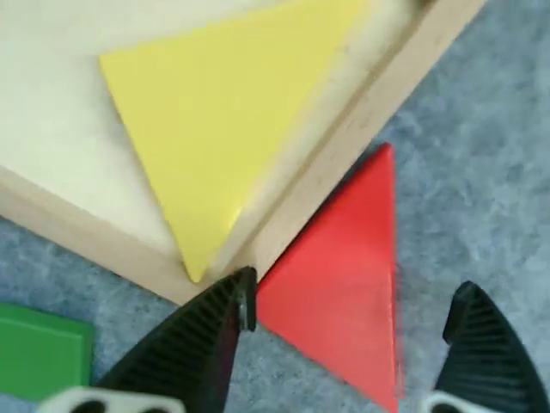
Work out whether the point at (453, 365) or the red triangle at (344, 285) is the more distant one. red triangle at (344, 285)
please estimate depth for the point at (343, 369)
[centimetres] 12.2
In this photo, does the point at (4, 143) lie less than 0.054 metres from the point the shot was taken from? No
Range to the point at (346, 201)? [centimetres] 10.1
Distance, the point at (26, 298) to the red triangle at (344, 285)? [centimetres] 10.3
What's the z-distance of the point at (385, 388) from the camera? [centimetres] 12.5
